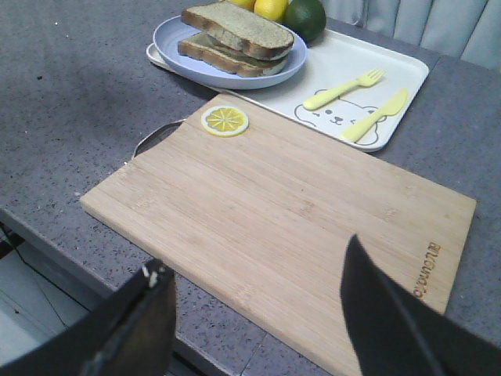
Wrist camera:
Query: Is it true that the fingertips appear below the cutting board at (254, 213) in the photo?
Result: Yes.
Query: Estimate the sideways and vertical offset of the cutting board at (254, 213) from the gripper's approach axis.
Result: Right 0.1 inches, down 3.6 inches.
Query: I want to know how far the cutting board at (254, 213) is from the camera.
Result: 14.8 inches.
